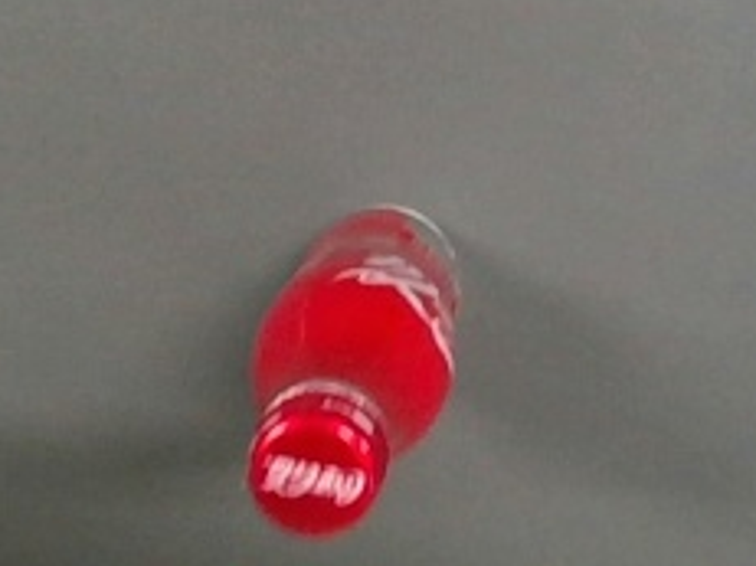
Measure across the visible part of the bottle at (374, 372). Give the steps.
Actual size ≈ 5.0 cm
Opposite edges: (253, 366), (449, 376)
Size in pixels = √((449 - 253)² + (376 - 366)²) = 196 px
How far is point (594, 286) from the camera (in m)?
0.43
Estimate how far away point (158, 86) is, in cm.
42.5
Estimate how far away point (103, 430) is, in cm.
44.3
